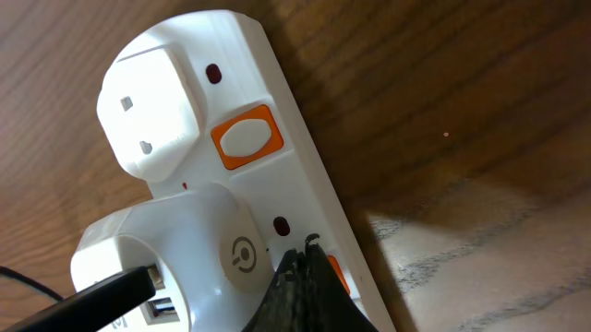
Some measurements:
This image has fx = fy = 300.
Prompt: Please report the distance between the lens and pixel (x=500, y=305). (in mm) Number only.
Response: 98

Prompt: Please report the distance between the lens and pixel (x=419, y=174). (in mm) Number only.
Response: 101

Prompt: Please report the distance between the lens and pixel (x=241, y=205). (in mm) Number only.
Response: 89

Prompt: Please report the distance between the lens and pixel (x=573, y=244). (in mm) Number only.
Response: 87

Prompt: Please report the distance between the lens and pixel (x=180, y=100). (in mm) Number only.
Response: 100

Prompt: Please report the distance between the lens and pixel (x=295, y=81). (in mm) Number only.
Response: 112

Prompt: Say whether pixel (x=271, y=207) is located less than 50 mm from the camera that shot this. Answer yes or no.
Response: No

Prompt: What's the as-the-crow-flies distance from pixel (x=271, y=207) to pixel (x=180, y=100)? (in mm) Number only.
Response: 46

